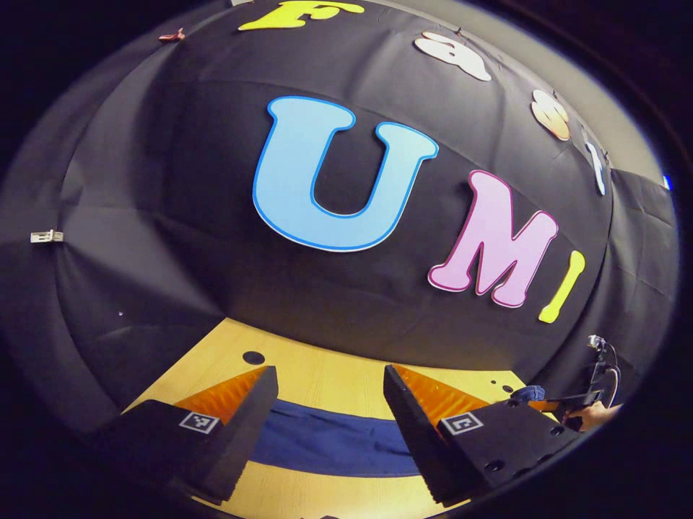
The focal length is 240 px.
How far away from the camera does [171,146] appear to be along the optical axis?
1.157 feet

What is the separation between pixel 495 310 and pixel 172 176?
2.992 feet

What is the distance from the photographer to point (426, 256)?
471 mm

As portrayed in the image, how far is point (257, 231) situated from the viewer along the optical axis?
45.2cm

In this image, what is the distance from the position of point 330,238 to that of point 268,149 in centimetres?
23.4

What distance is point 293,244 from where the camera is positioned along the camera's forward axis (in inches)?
18.14

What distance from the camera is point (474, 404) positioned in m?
0.075

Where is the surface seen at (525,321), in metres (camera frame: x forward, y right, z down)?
(0.568, 0.601, 0.229)

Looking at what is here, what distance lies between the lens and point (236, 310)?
0.552 metres

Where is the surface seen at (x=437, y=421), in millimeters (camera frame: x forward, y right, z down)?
(68, 39, 77)

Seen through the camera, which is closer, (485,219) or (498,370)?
(485,219)

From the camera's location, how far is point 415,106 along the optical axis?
14.11 inches

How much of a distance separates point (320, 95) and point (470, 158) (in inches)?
13.35

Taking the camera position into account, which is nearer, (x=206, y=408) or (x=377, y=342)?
(x=206, y=408)

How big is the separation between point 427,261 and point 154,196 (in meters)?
0.674

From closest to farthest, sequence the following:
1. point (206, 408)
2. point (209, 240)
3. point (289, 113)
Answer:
point (206, 408)
point (289, 113)
point (209, 240)

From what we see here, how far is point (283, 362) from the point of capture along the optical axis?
51.6 centimetres

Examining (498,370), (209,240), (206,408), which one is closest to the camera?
(206,408)

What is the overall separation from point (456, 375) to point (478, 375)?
0.397 feet

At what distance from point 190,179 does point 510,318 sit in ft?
3.102

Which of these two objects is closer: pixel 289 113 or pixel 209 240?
pixel 289 113

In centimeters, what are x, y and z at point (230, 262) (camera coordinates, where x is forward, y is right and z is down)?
(48.6, -26.7, 0.6)

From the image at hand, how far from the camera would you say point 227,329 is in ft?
1.819
